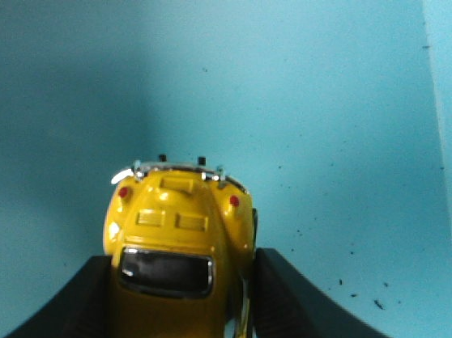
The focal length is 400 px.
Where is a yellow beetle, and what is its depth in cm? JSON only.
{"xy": [179, 234], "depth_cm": 9.9}
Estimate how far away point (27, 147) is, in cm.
20.5
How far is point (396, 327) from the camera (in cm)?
18.5
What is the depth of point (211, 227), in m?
0.100
